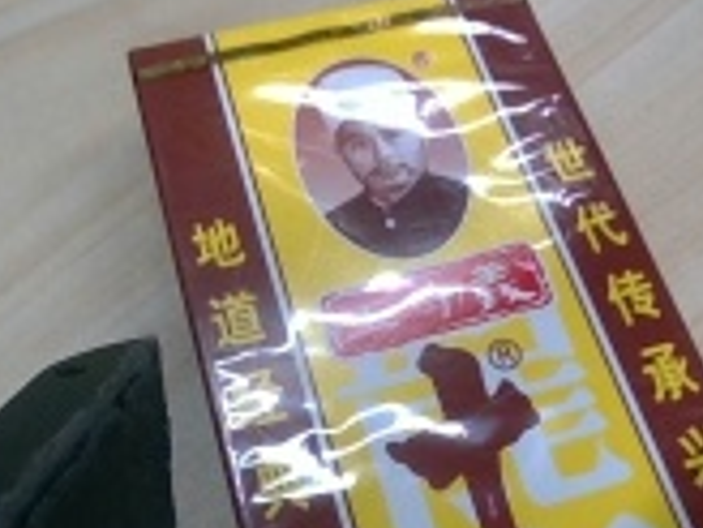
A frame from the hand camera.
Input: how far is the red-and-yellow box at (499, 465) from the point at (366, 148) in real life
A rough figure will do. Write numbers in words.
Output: five centimetres
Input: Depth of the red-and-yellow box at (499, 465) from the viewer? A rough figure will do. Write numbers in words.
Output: ten centimetres
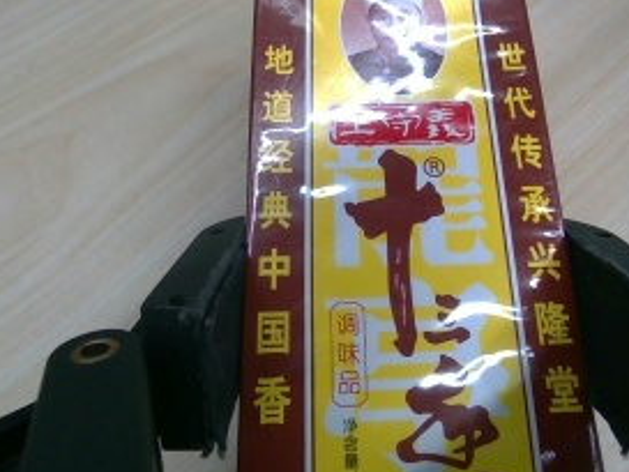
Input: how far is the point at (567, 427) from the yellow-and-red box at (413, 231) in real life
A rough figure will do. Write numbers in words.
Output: four centimetres
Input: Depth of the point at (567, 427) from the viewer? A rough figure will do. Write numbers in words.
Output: seven centimetres
